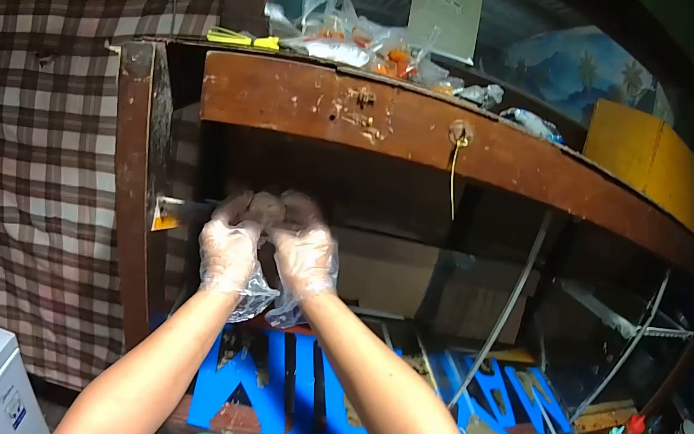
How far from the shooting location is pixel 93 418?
223mm

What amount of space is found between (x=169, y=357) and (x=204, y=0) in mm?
631

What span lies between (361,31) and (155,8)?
0.388m

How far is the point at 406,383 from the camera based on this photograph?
1.075ft

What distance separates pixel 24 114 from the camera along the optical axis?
0.566 m

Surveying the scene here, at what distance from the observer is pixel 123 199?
1.010 ft

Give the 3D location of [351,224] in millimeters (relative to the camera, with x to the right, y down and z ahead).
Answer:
(8, 15, 735)

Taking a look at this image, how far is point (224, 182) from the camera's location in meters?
0.672

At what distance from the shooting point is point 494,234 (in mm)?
809

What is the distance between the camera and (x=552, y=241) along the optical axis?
86.1cm

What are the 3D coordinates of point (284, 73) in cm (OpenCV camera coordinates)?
(-5.0, -12.9, 31.4)

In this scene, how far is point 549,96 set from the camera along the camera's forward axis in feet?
7.037

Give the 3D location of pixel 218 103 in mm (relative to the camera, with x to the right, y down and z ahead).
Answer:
(-111, -105, 313)

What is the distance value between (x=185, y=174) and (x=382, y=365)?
57.2 cm

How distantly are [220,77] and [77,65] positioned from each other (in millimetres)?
522

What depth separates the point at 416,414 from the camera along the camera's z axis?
30.3 centimetres

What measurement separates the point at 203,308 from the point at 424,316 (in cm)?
62.3
